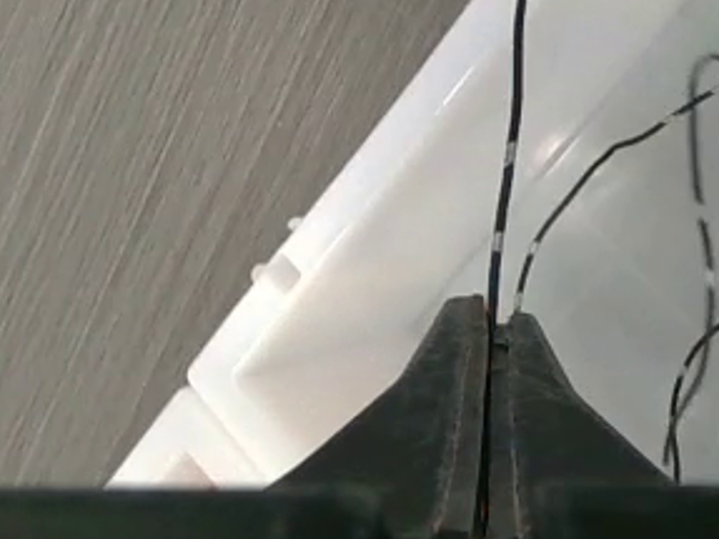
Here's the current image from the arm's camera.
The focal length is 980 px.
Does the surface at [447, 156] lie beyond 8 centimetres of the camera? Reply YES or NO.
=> YES.
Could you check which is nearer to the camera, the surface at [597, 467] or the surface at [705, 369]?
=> The surface at [597, 467] is closer to the camera.
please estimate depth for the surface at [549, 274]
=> It's 25.3 centimetres away.
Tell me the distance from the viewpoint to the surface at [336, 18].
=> Somewhere near 28.2 centimetres.
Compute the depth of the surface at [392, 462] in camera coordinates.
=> I'd estimate 8.9 centimetres.
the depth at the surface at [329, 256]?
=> Roughly 19.8 centimetres.
